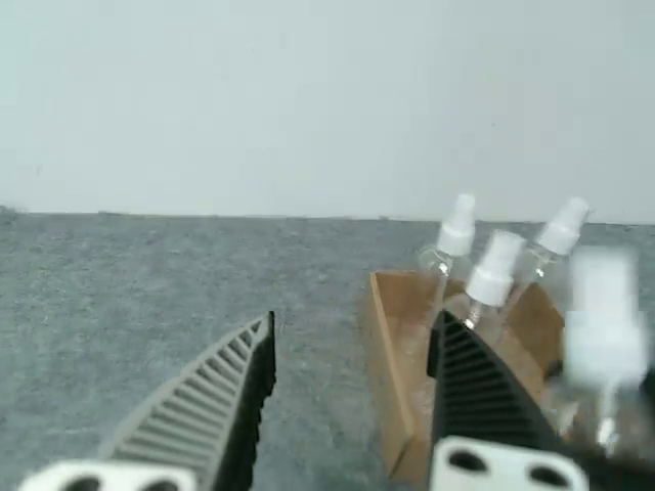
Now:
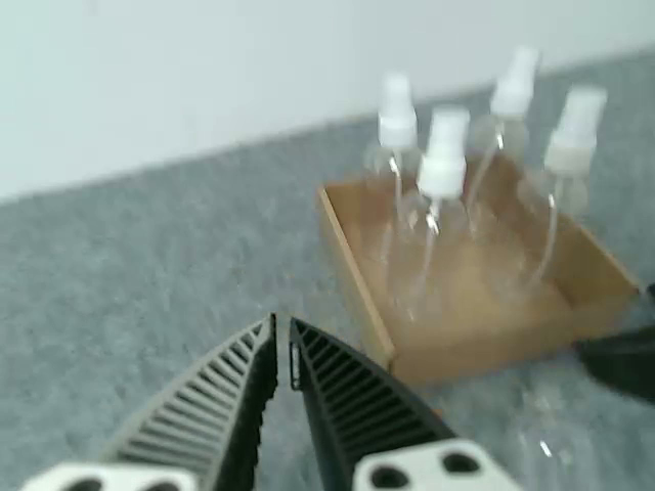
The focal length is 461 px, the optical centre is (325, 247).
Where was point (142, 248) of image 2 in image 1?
[196, 285]
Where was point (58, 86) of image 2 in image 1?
[168, 133]
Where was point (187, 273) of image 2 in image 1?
[232, 318]
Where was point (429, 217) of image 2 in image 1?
[468, 321]
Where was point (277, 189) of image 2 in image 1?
[326, 264]
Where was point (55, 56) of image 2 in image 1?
[175, 110]
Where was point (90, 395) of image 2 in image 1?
[122, 405]
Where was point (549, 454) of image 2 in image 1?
out of view
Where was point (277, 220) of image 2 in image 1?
[321, 291]
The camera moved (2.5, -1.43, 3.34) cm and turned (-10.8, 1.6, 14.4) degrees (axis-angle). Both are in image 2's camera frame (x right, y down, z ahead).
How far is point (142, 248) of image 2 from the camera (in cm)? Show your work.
In image 1: (196, 285)
Lens distortion: small
With the camera's turn undone = (196, 285) rotated by (10.8, -1.6, -14.4) degrees = (185, 231)
Shift in x = 185 − 142 = 43 px
Pixels from centre = 185 − 325 = -140 px
Depth = (focal length × move right − pixels from centre × move ahead) / shift = (461 × 2.5 − (-140) × 3.34) / 43 = (1152.5 − (-467.6)) / 43 = 1620.1 / 43 = 37.7 cm
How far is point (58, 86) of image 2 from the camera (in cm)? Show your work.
In image 1: (168, 133)
Lens distortion: small
With the camera's turn undone = (168, 133) rotated by (10.8, -1.6, -14.4) degrees = (107, 83)
Shift in x = 107 − 58 = 49 px
Pixels from centre = 107 − 325 = -218 px
Depth = (focal length × move right − pixels from centre × move ahead) / shift = (461 × 2.5 − (-218) × 3.34) / 49 = (1152.5 − (-728.12)) / 49 = 1880.62 / 49 = 38.4 cm
